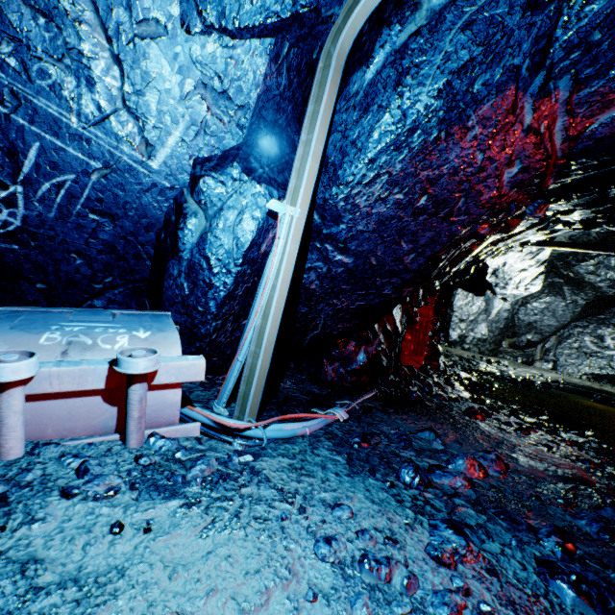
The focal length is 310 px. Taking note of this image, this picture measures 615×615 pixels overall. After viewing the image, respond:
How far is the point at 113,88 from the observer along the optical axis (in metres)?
2.43

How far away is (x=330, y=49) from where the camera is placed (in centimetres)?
254

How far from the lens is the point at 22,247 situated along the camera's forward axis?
2904 millimetres

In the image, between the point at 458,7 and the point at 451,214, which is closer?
the point at 458,7

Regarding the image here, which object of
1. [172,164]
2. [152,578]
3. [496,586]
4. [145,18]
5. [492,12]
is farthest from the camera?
[172,164]

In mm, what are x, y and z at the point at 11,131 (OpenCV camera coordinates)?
(-2293, -1364, 2379)

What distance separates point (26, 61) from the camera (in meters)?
2.18

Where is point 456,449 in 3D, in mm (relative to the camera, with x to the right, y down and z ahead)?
(1564, 1484, 3219)

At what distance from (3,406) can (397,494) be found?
2501 mm

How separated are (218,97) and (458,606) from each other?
366 cm

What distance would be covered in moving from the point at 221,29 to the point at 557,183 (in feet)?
11.3

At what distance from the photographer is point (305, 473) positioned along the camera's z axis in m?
2.21

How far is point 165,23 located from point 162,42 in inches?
4.7

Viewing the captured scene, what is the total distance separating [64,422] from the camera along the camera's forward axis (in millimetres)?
2053

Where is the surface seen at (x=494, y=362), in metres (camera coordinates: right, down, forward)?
(7.30, 2.16, 12.02)

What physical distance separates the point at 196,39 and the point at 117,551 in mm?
3306

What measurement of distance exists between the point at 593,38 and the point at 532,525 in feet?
10.8

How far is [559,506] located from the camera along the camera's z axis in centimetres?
241

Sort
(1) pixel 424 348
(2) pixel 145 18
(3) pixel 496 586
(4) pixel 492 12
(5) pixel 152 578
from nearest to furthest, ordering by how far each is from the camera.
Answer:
(5) pixel 152 578 < (3) pixel 496 586 < (4) pixel 492 12 < (2) pixel 145 18 < (1) pixel 424 348

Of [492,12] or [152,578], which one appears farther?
[492,12]

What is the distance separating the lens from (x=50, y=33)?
2133mm

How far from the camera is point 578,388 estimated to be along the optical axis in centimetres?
1070

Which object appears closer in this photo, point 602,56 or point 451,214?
point 602,56
